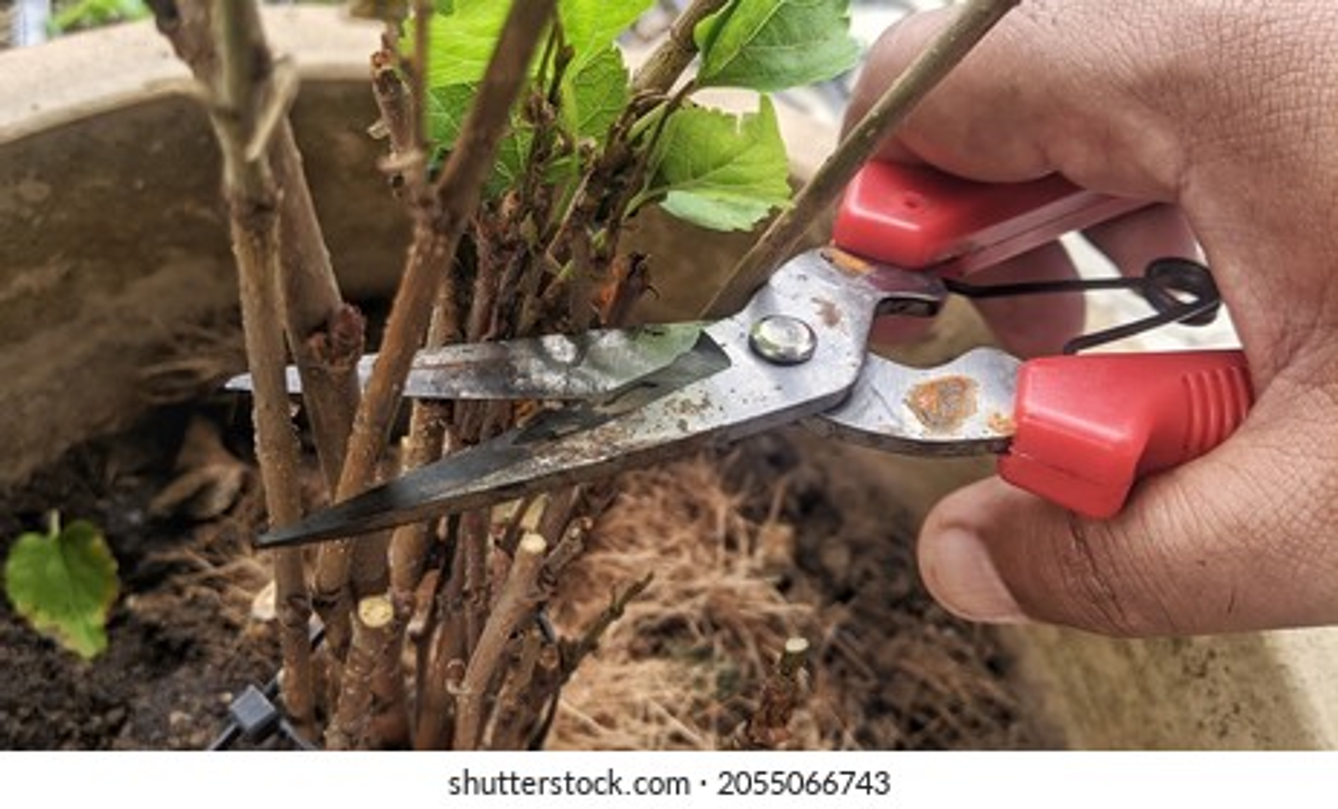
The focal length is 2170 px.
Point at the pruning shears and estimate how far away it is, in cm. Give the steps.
Pixel: (830, 371)
Endpoints: (241, 379), (1212, 310)
Apparent size = sqrt((1212 - 241)^2 + (379 - 310)^2) = 973 px
Real size: about 15.2 cm
Distance = focal length * real size / apparent size = 2170 * 15.2 / 973 = 33.9 cm
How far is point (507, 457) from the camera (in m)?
0.306
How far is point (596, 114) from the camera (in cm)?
29.8
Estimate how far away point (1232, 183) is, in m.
0.352
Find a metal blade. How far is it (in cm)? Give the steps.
Pixel: (634, 417)
Endpoints: (258, 544), (871, 319)
Apparent size = sqrt((871 - 258)^2 + (544 - 319)^2) = 653 px
Real size: about 9.6 cm
Distance = focal length * real size / apparent size = 2170 * 9.6 / 653 = 31.9 cm
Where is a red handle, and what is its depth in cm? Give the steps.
Pixel: (960, 218)
Endpoints: (836, 221), (1145, 203)
Apparent size = sqrt((1145 - 836)^2 + (221 - 203)^2) = 310 px
Real size: about 5.4 cm
Distance = focal length * real size / apparent size = 2170 * 5.4 / 310 = 37.8 cm
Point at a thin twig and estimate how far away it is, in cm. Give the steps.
Pixel: (498, 637)
Endpoints: (455, 746), (538, 535)
Apparent size = sqrt((538 - 455)^2 + (746 - 535)^2) = 227 px
Real size: about 3.4 cm
Distance = focal length * real size / apparent size = 2170 * 3.4 / 227 = 32.5 cm
